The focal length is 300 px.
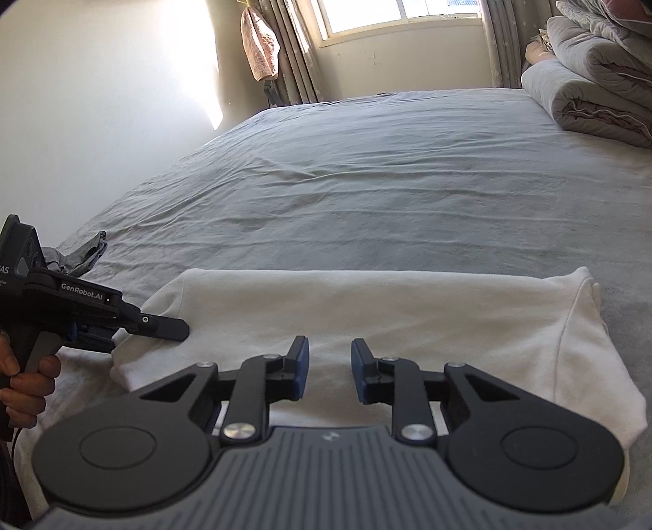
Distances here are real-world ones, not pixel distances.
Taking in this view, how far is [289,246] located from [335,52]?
2.51 metres

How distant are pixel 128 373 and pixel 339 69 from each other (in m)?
2.68

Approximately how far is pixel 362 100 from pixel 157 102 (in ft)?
4.42

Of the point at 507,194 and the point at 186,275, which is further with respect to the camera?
the point at 507,194

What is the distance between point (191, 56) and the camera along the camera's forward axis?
1657mm

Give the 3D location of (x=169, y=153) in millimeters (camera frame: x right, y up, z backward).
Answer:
(-1049, 777, -1692)

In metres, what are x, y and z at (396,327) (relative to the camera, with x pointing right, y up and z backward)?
(0.041, -0.035, -0.181)

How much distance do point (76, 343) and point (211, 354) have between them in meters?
0.15

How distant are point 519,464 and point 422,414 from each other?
0.03 metres

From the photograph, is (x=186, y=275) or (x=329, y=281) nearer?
(x=329, y=281)

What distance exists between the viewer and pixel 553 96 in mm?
448

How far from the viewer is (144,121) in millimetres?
1473

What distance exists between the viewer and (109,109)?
48.70 inches

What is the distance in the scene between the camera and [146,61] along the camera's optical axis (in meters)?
1.35

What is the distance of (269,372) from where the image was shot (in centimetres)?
9.5

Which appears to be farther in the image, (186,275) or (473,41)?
(473,41)

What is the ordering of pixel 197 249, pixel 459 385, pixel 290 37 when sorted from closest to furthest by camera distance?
pixel 459 385 → pixel 197 249 → pixel 290 37

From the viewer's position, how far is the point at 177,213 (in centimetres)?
55.2

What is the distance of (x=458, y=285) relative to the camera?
7.24 inches

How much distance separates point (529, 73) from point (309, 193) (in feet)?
3.08

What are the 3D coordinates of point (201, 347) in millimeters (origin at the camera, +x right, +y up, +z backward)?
(-95, -57, -207)

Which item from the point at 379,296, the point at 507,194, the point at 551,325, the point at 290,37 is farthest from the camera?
the point at 290,37

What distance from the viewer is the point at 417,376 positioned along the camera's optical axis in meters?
0.08
